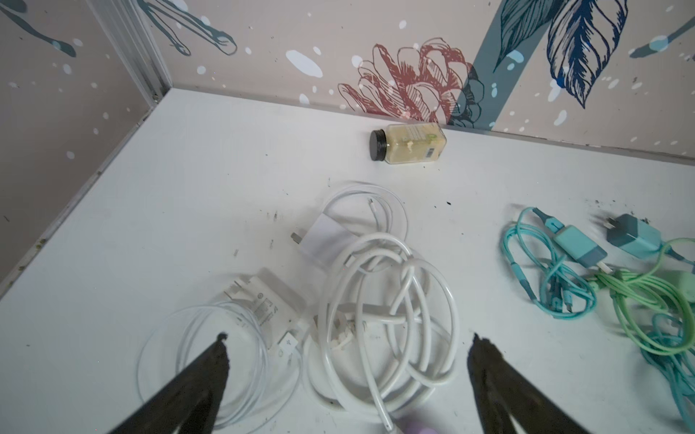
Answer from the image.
up or down, tool frame, gripper line to the jar, how far
Report lengths in millimetres.
up: 14
What lateral offset separates the jar from the gripper's fingertips (millimetres)?
right: 105
Along the approach direction, how far must the gripper still advance to reach the jar (millimetres)? Digits only.
293
